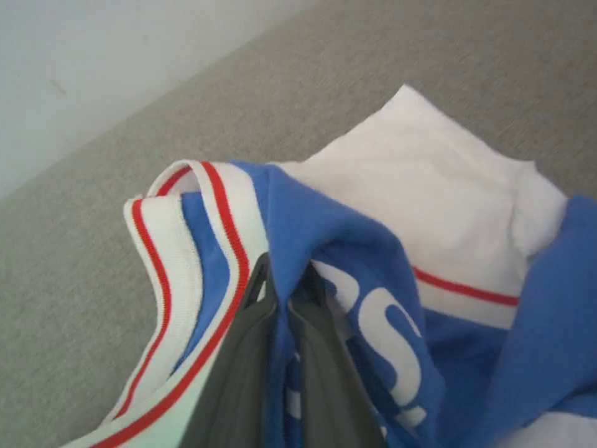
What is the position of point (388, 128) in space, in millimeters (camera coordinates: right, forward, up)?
(58, 197, 62)

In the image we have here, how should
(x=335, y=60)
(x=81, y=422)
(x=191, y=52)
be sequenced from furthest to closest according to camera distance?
(x=191, y=52), (x=335, y=60), (x=81, y=422)

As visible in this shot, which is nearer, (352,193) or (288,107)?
(352,193)

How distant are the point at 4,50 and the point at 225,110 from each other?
0.214 meters

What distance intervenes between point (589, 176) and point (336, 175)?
148mm

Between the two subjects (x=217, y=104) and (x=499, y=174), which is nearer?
(x=499, y=174)

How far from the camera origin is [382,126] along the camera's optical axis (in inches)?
7.87

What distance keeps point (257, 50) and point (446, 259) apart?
10.08 inches

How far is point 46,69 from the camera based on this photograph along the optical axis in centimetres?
28.1

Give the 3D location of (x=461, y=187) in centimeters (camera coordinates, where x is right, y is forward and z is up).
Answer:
(8.7, 16.5, 1.9)

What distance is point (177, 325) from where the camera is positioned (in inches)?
5.47

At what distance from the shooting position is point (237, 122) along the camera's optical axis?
0.751ft

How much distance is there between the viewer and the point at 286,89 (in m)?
0.244

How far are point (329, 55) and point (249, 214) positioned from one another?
203mm

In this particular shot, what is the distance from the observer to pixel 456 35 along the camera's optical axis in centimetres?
26.3

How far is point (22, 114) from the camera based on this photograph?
0.964ft

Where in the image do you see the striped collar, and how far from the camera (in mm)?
[176,249], 146 mm

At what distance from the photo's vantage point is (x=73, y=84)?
0.998ft
